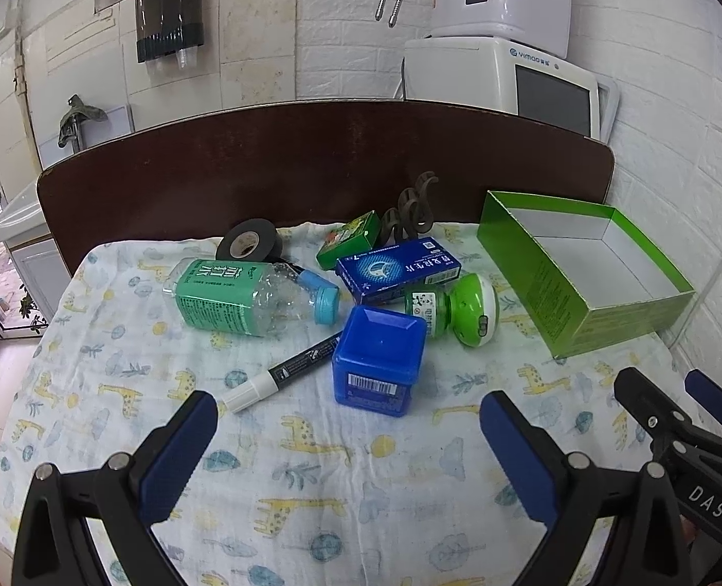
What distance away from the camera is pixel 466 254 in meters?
0.361

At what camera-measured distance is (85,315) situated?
263 mm

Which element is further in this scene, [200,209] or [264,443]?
[200,209]

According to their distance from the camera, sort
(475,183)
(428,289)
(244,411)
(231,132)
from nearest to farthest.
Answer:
(244,411) → (428,289) → (231,132) → (475,183)

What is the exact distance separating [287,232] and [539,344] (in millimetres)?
288

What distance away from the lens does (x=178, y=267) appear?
24.6cm

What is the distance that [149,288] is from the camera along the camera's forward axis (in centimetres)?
30.0

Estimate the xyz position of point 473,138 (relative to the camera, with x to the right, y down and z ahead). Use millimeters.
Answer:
(128, -175, 310)

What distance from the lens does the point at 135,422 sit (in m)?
0.184

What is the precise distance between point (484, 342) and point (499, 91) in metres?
0.321

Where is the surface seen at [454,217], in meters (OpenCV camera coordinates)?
(0.117, -0.094, 0.374)

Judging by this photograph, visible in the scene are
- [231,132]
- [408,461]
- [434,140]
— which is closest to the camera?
[408,461]

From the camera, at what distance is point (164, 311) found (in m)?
0.276

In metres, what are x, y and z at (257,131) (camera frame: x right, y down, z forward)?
(-0.103, -0.164, 0.277)

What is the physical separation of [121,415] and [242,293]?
0.149 m

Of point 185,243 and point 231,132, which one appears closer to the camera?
point 231,132

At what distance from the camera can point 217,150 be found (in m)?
0.280

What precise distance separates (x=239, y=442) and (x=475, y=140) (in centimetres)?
37.1

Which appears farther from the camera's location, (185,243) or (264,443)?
(185,243)

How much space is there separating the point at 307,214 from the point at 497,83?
0.990 ft

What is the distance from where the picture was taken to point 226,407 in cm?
20.5

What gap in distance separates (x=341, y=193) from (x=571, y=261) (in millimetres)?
321

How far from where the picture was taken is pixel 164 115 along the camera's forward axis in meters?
0.609
